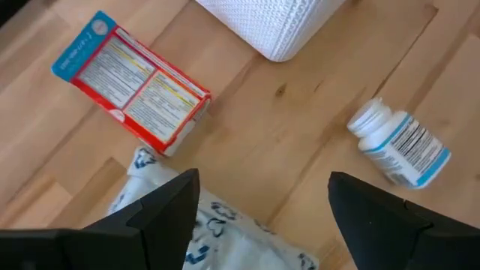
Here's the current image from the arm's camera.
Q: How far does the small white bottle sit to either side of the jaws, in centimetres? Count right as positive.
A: +13.2
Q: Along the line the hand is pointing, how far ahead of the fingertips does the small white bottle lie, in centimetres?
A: 10.7
